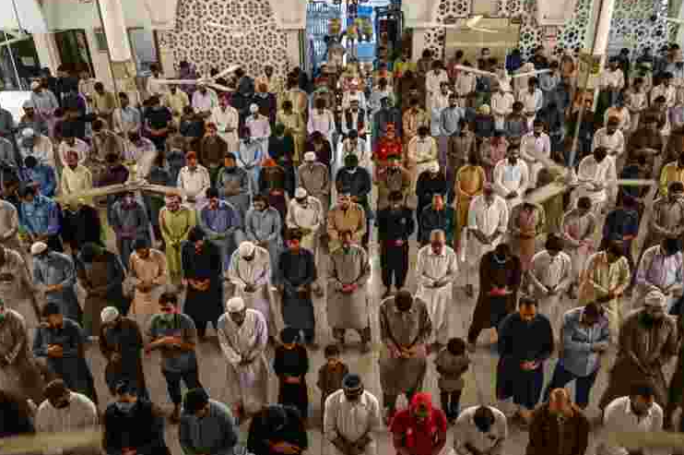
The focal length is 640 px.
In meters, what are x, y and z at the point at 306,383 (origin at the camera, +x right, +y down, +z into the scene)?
(-0.32, 1.40, 5.74)

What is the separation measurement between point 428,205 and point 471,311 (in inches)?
53.1

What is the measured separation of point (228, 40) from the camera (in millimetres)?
15689

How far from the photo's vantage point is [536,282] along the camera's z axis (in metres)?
6.36

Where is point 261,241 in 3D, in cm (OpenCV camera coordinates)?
(-91, 16, 725)

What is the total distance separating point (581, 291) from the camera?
6521 millimetres

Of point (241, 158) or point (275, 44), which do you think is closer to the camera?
point (241, 158)

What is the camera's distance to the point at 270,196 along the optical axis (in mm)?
8241

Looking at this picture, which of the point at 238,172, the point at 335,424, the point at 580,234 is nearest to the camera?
the point at 335,424

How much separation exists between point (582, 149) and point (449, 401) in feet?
22.0

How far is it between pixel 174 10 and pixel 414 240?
9.43 m

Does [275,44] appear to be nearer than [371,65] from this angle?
No

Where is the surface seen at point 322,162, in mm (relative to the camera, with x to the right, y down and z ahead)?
(-287, -931, 9332)

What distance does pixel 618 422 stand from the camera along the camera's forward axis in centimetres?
451

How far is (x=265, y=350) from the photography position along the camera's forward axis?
6.18 meters

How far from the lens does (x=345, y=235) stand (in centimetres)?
630

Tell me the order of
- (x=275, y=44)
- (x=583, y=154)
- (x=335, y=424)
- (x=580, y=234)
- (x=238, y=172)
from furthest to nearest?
(x=275, y=44) → (x=583, y=154) → (x=238, y=172) → (x=580, y=234) → (x=335, y=424)

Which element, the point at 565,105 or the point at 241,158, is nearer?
the point at 241,158

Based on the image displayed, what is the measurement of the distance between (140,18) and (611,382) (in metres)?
15.4

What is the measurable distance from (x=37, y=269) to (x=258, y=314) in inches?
98.7

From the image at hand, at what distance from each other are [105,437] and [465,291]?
4.69 meters

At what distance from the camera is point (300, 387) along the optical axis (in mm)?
5347

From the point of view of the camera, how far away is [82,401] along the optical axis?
15.4 ft
